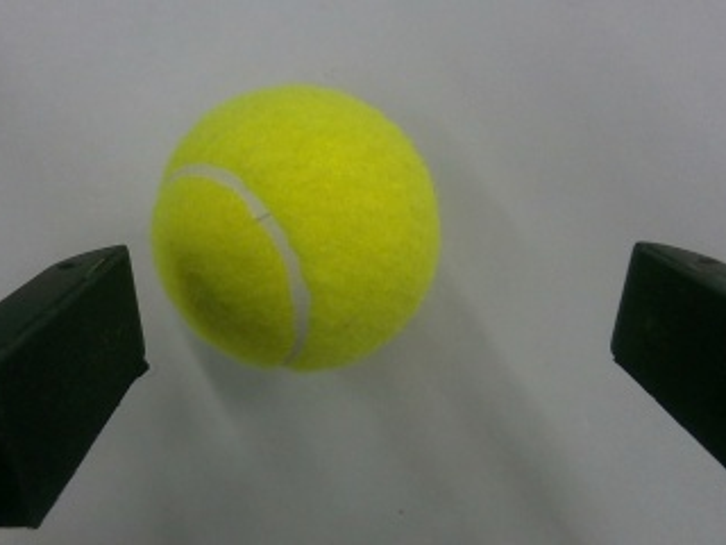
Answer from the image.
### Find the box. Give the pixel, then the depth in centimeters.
I can't tell, because I don't see any box.

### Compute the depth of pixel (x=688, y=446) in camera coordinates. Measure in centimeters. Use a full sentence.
Along the camera's viewing axis, pixel (x=688, y=446) is 14.7 centimetres out.

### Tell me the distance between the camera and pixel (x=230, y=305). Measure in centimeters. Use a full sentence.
The camera's distance to pixel (x=230, y=305) comes out to 9.4 centimetres.

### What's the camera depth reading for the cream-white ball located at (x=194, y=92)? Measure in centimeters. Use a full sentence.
The camera can't see the cream-white ball from here.

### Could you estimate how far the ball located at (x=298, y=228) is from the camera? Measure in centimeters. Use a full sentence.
From the look of it, the ball located at (x=298, y=228) is 8.9 centimetres from the camera.

